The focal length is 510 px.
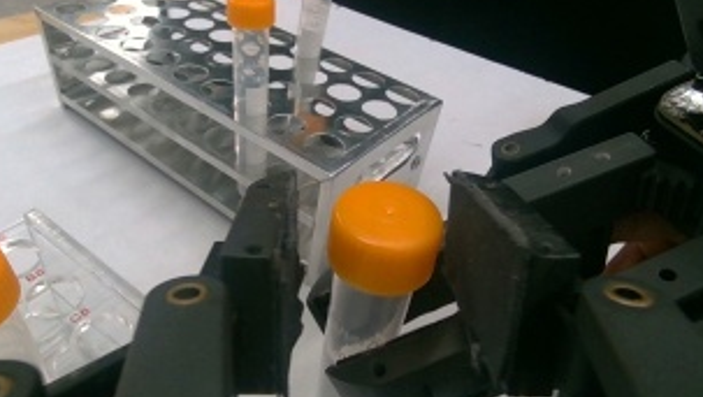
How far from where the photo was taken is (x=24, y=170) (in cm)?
29.8

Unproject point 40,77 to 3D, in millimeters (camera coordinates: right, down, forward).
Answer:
(-244, -95, 381)

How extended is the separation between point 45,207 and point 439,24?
1.086 meters

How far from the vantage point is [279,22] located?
0.529m

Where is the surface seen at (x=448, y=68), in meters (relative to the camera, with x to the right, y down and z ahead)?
(0.092, -0.124, 0.490)

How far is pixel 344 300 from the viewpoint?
9.6 centimetres

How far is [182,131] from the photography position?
0.276 metres

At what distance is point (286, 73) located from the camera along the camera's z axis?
28.0cm

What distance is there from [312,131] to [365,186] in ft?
0.474

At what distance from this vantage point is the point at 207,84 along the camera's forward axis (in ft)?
0.859

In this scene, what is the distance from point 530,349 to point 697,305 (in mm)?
46

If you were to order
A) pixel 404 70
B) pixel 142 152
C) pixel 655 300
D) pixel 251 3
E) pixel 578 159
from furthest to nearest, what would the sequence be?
pixel 404 70
pixel 142 152
pixel 251 3
pixel 578 159
pixel 655 300

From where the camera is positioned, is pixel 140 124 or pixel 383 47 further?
pixel 383 47

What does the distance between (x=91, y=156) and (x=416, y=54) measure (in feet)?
1.055

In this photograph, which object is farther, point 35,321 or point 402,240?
point 35,321

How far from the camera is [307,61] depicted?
0.295 meters

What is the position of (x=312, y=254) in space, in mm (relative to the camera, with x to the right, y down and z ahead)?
(-20, 27, 247)

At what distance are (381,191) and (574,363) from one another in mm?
44

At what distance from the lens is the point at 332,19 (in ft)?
1.803

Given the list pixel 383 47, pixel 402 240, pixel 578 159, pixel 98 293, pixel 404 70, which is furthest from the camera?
pixel 383 47

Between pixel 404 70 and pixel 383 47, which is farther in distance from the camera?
pixel 383 47

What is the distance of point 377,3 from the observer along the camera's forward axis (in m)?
1.299

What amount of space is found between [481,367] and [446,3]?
1.185 metres
